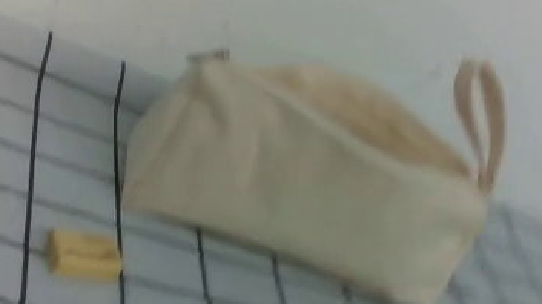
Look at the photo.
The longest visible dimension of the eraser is 34 mm.
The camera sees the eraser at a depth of 433 mm.
